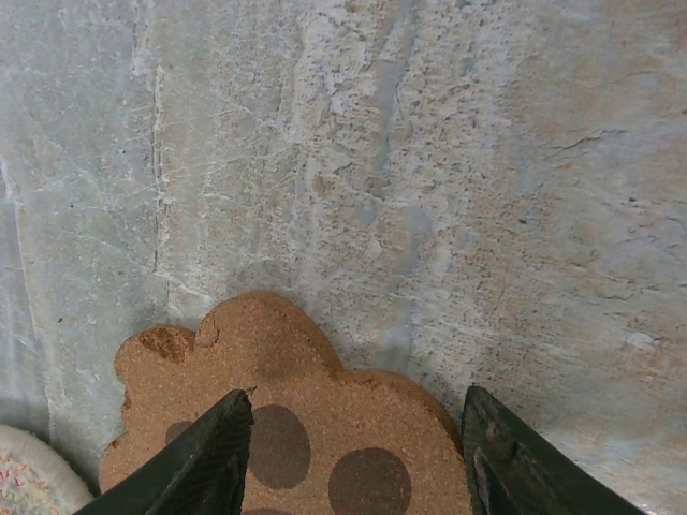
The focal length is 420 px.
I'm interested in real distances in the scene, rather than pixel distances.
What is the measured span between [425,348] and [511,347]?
19 millimetres

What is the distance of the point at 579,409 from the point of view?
88mm

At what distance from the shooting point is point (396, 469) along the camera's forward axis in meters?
0.098

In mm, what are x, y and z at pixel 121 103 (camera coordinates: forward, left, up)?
(115, 62, 43)

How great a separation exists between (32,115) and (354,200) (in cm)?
10.7

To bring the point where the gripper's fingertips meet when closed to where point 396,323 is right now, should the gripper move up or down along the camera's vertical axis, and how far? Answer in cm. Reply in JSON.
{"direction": "up", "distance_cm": 1.9}

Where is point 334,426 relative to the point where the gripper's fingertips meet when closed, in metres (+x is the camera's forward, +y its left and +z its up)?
(0.007, 0.005, -0.006)

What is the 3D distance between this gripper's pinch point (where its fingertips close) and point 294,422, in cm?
2.0

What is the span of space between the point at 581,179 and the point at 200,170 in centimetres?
8.9

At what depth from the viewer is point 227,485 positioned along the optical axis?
81 mm

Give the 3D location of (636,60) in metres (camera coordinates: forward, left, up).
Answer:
(0.075, -0.052, 0.036)

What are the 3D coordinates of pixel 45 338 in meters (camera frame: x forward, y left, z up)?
(0.142, 0.103, -0.027)

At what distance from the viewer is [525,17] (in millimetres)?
80

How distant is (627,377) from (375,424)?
0.054m

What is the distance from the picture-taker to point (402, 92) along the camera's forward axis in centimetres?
9.0

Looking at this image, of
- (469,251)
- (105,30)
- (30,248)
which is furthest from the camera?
(30,248)

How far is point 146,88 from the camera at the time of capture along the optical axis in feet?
0.365

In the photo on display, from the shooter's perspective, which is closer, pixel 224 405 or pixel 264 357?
pixel 224 405

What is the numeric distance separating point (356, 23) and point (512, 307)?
7.0 centimetres

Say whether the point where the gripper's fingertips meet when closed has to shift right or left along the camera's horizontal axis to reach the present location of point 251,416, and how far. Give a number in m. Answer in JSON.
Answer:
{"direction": "left", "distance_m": 0.025}

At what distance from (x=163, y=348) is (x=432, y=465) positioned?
7.8 cm

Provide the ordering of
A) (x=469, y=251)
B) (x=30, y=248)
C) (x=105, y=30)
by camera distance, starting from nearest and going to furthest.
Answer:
(x=469, y=251), (x=105, y=30), (x=30, y=248)

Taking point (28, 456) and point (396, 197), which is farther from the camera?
point (28, 456)

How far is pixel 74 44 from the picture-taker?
0.384 feet

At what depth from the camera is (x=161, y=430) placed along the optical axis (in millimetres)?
121

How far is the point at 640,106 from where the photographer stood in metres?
0.076

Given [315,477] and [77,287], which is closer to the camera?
[315,477]
